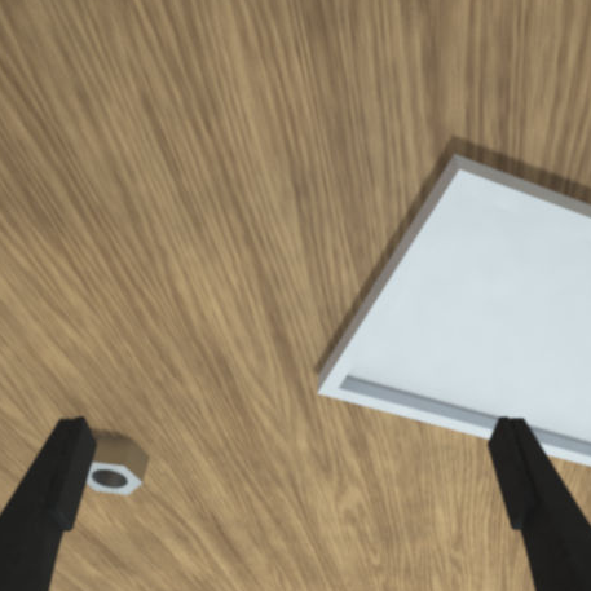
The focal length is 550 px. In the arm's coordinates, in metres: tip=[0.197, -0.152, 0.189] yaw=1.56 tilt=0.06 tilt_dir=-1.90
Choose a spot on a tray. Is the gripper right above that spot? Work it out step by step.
Tray: pixel (567, 323)
Where the gripper would land: (308, 197)
Gap right in the image ~ 0.109 m
Gap up in the image ~ -0.055 m
Image right, in the arm's axes = (cos(yaw), sin(yaw)) = (cos(1.56), sin(1.56)) = (0.011, 1.000)
Image up, in the arm's axes = (-sin(yaw), cos(yaw)) = (-1.000, 0.011)
Move = gap right * image right + gap up * image up = 0.109 * (0.011, 1.000) + (-0.055) * (-1.000, 0.011) = (0.056, 0.108) m
Goal = tip + move = (0.197, -0.152) + (0.056, 0.108) = (0.253, -0.044) m
Length of the move = sqrt(0.056**2 + 0.108**2) = 0.122 m
Lined up (within 0.02 m)? 0.122 >= 0.02, so no
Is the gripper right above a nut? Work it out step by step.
Nut: pixel (120, 461)
Where the gripper would land: (308, 197)
Gap right in the image ~ -0.098 m
Gap up in the image ~ -0.161 m
Image right, in the arm's axes = (cos(yaw), sin(yaw)) = (cos(1.56), sin(1.56)) = (0.011, 1.000)
Image up, in the arm's axes = (-sin(yaw), cos(yaw)) = (-1.000, 0.011)
Move = gap right * image right + gap up * image up = -0.098 * (0.011, 1.000) + (-0.161) * (-1.000, 0.011) = (0.160, -0.100) m
Goal = tip + move = (0.197, -0.152) + (0.160, -0.100) = (0.357, -0.252) m
Length of the move = sqrt(0.160**2 + (-0.100)**2) = 0.189 m
Lined up (within 0.02 m)? 0.189 >= 0.02, so no
